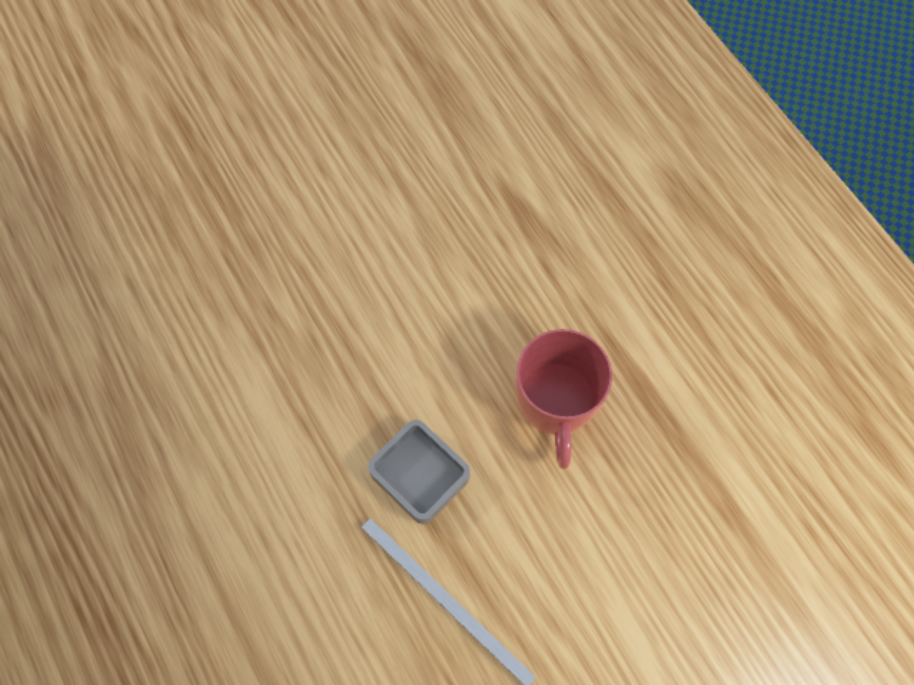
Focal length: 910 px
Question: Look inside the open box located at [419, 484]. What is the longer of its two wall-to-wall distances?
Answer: 6.7 cm

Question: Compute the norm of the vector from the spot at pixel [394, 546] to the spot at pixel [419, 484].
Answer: 6.4 cm

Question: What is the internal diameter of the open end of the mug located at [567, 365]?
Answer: 8.3 cm

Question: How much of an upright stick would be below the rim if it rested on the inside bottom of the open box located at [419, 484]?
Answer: 1.8 cm

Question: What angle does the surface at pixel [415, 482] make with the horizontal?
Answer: 0 deg

